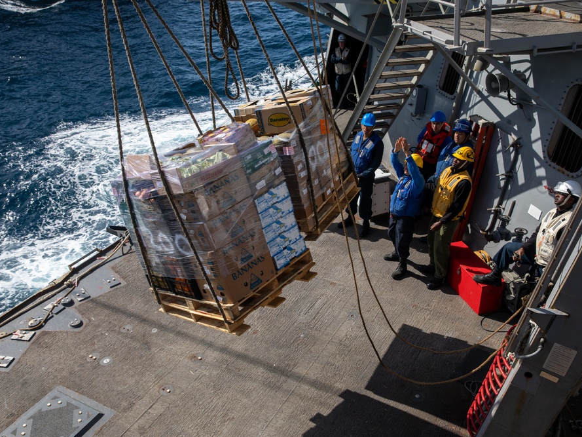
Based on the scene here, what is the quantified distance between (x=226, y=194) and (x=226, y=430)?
2.94 metres

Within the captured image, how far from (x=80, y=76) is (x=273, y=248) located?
2315 cm

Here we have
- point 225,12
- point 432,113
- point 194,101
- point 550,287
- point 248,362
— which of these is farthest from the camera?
point 194,101

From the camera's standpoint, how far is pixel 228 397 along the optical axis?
18.9 feet

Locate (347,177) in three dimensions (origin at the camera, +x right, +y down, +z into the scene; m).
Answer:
(0.74, -0.53, 6.02)

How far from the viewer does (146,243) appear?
465 centimetres

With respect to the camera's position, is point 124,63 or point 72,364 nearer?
point 72,364

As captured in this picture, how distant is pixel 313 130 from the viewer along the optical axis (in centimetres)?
547

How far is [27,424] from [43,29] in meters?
29.8

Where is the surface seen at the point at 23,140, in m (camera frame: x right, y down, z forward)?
(-10.86, -3.17, 18.37)

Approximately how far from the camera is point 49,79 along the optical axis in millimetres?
23257

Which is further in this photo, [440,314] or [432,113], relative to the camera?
[432,113]

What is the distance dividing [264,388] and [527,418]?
3005mm

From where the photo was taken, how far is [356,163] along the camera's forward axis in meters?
7.88

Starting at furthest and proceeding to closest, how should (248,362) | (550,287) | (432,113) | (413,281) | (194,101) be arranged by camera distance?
1. (194,101)
2. (432,113)
3. (413,281)
4. (248,362)
5. (550,287)

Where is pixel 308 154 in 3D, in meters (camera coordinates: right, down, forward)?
(0.21, -0.75, 5.37)

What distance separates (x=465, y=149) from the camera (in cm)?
642

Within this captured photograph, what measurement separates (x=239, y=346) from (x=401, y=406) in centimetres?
232

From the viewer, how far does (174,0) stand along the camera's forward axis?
34.3m

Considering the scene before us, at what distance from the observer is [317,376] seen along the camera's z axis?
5.96 meters

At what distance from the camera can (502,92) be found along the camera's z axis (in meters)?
6.77

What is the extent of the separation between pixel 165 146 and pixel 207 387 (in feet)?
10.3

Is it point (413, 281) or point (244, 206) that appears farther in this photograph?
point (413, 281)
